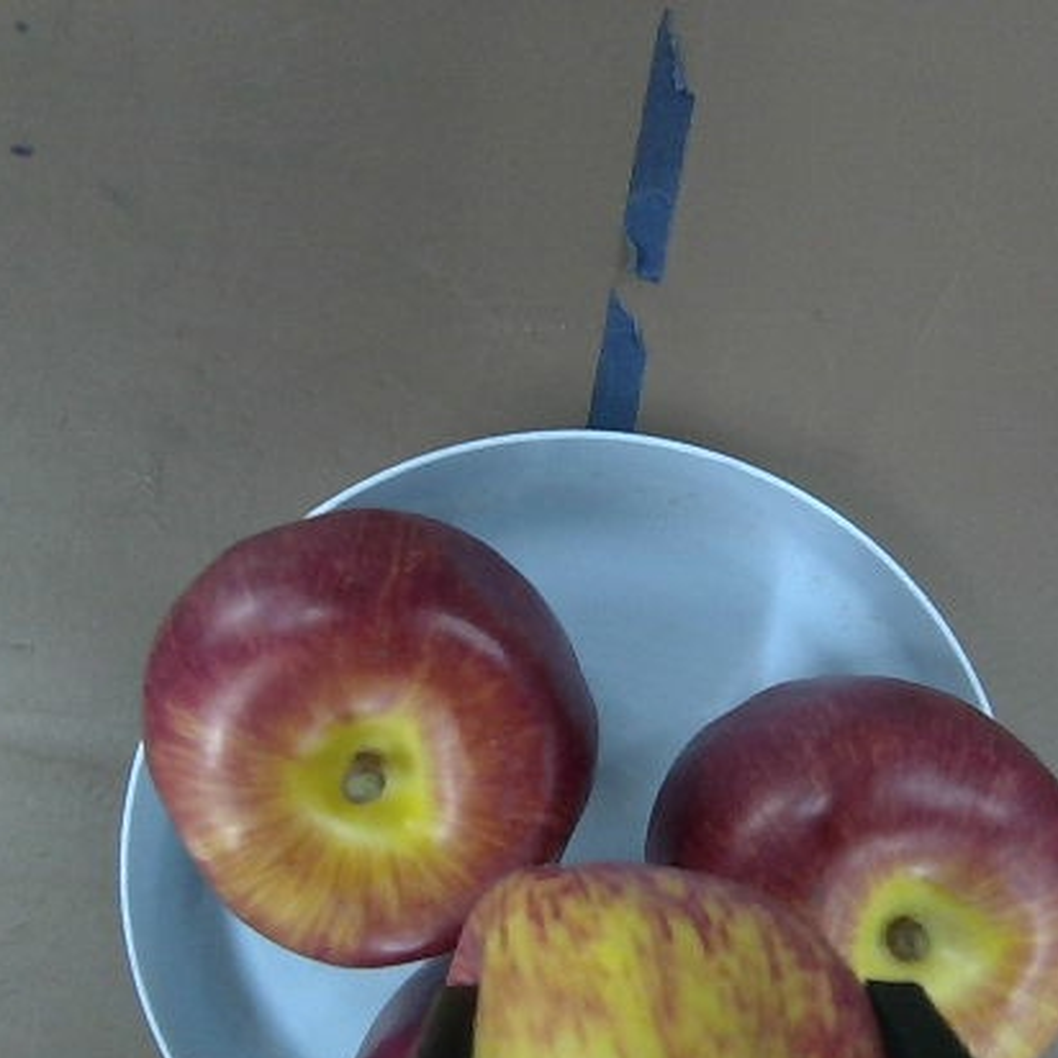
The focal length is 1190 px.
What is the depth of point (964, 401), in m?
0.255
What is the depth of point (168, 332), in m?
0.246
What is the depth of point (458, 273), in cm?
24.7
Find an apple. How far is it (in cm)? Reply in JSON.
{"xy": [371, 712], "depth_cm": 18.6}
